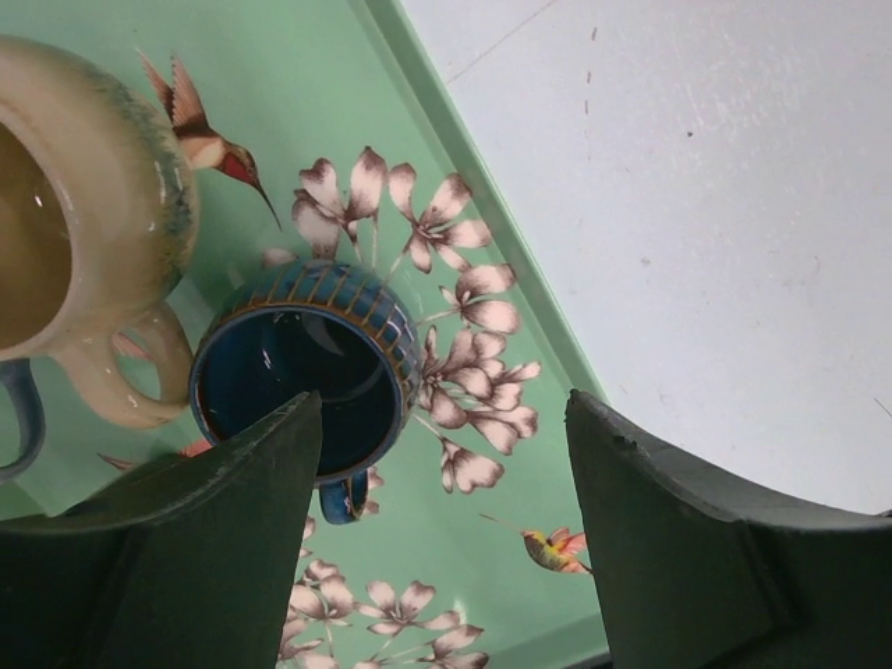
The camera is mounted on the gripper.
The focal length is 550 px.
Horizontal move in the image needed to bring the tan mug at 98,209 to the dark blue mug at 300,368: right.
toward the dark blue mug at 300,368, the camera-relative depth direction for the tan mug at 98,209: farther
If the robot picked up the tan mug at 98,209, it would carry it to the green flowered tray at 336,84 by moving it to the right in the frame.
